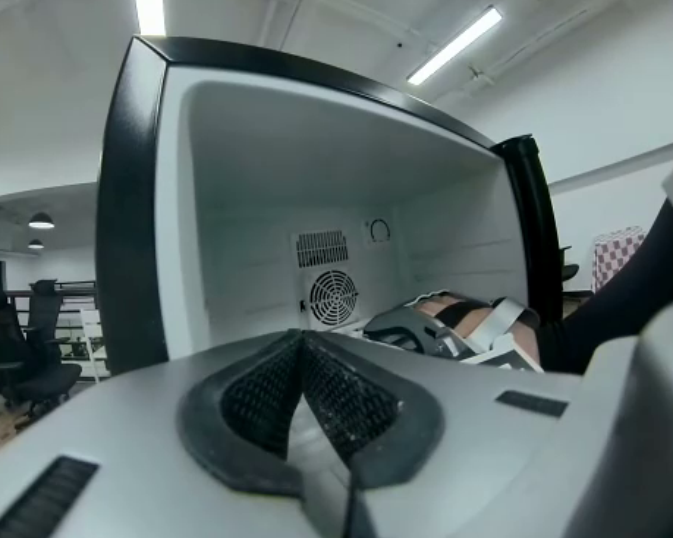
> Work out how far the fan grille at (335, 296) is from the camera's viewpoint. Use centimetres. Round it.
approximately 33 cm
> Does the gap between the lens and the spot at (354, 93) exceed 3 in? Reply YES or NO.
YES
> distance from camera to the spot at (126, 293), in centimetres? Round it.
approximately 5 cm
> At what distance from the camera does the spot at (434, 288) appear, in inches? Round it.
approximately 15 in
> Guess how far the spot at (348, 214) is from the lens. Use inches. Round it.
approximately 14 in
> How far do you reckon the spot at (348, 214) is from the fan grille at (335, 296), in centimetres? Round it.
approximately 13 cm
